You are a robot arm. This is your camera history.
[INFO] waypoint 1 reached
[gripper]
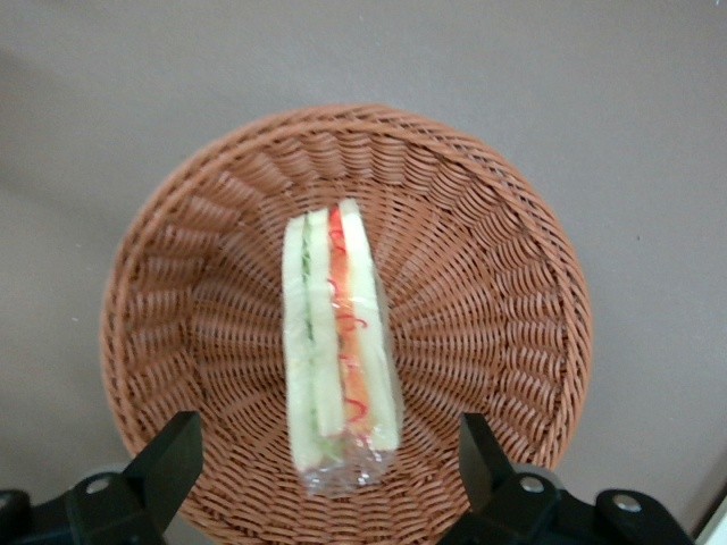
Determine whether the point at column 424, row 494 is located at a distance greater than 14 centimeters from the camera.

Yes

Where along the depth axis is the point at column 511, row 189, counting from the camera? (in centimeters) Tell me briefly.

24.9 centimeters from the camera.

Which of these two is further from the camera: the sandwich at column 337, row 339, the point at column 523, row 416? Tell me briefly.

The farther one is the point at column 523, row 416.

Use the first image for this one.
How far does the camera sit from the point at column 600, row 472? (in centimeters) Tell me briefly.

Somewhere near 33.8 centimeters.

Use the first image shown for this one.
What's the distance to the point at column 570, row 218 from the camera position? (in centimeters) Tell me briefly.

30.8 centimeters.

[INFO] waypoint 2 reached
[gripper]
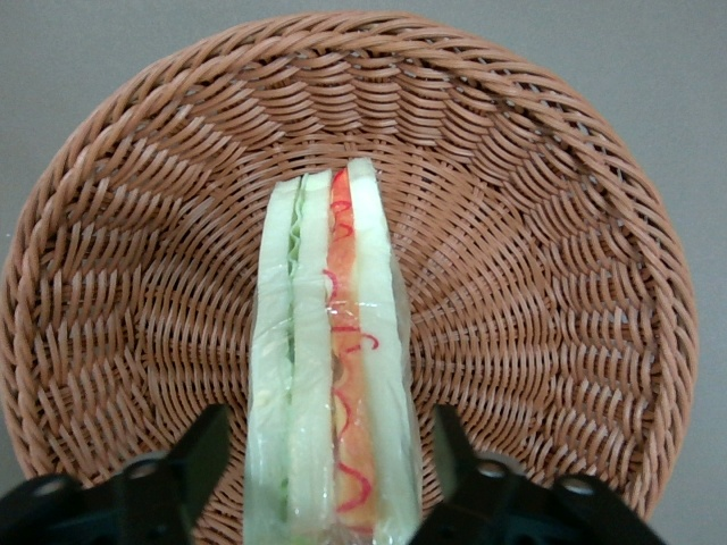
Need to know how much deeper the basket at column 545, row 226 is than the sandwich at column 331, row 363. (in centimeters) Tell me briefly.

About 7.1 centimeters.

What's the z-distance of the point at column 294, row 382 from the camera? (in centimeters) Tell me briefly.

About 13.6 centimeters from the camera.

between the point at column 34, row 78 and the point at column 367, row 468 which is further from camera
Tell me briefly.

I'd go with the point at column 34, row 78.

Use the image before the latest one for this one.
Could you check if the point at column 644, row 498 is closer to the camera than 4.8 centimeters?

No

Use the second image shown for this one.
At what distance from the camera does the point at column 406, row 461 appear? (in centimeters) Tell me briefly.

Maybe 12.6 centimeters.

